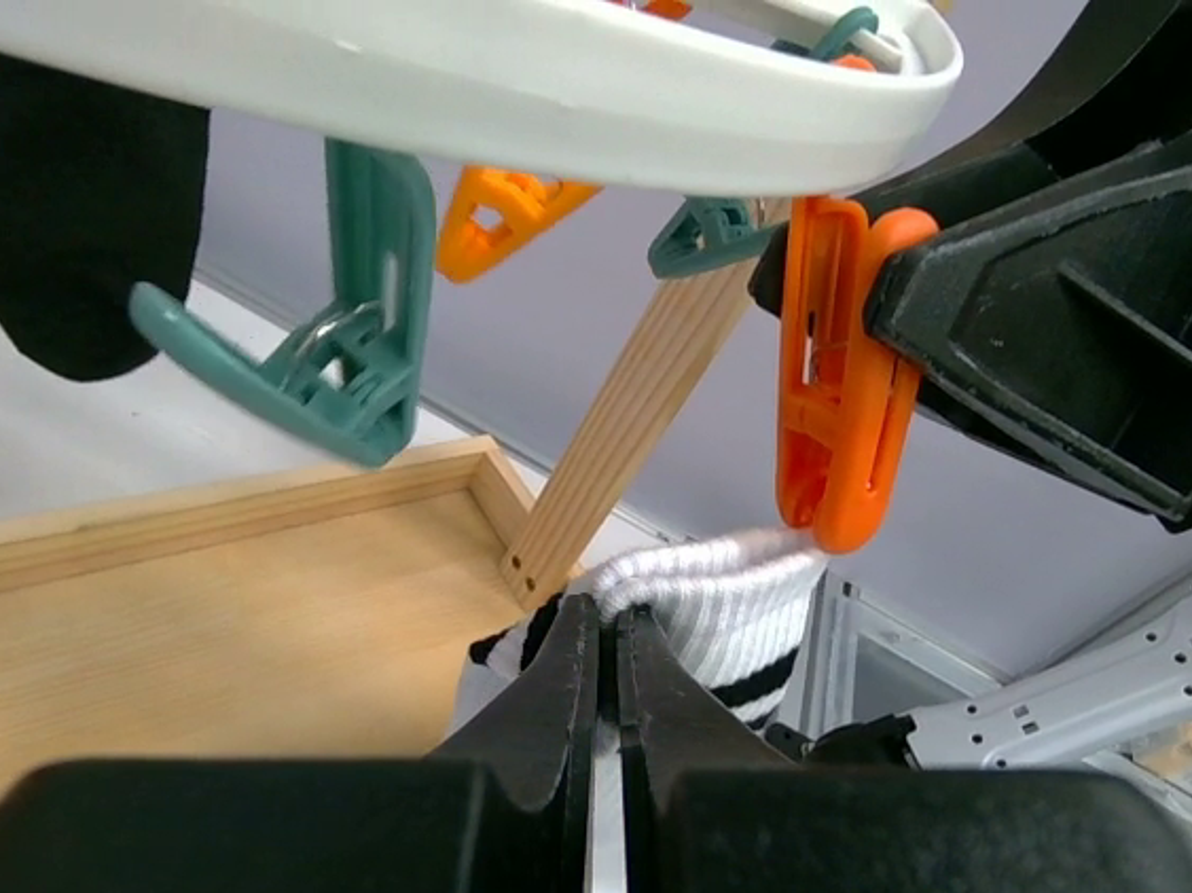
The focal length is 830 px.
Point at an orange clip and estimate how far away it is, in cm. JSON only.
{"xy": [845, 390], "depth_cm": 13.3}
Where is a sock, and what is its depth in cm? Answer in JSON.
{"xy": [729, 597], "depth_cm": 14.5}
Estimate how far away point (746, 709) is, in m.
0.164
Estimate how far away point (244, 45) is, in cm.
7.6
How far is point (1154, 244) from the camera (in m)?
0.140
